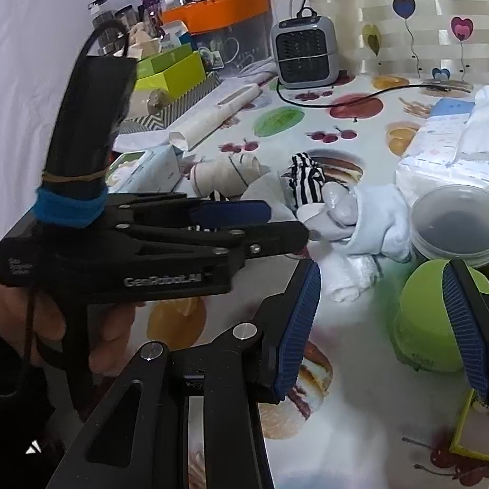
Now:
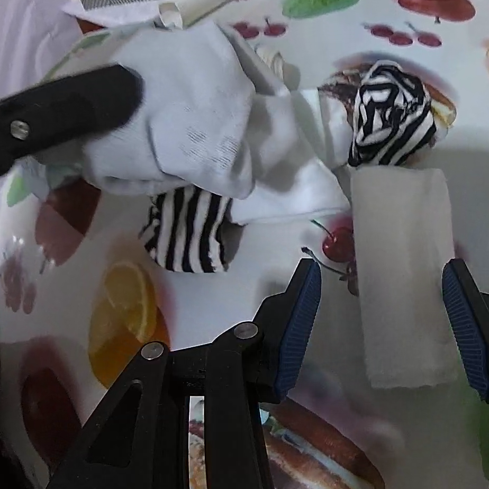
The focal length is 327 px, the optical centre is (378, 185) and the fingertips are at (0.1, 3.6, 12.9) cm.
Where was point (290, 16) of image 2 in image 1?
[260, 135]
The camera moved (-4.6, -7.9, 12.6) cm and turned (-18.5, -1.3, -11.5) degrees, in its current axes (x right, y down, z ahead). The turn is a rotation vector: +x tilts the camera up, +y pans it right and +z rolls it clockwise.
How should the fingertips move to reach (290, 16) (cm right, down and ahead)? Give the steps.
Same point in image 1: (260, 135)
Lens distortion: too large to triangulate
Depth: about 28.0 cm
Right of the camera: about -8.5 cm
Down from the camera: about -16.6 cm
From the fingertips = (right, down, depth) - fingertips = (-8.5, -16.6, 28.0) - (0.1, 3.6, 12.9) = (-8.6, -20.2, 15.1) cm
If I closed now, would that point be between the fingertips? no
